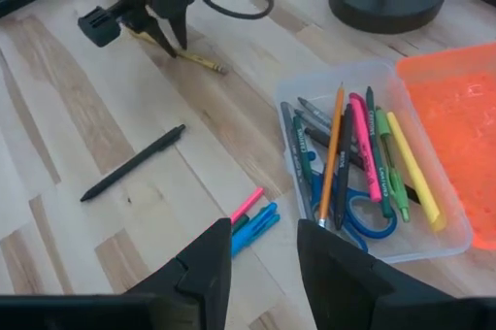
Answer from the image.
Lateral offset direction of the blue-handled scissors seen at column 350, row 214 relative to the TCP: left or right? right
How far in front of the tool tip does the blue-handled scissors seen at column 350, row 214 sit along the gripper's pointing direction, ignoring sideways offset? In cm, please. 16.9
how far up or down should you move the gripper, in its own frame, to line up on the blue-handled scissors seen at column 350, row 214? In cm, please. down by 8.2
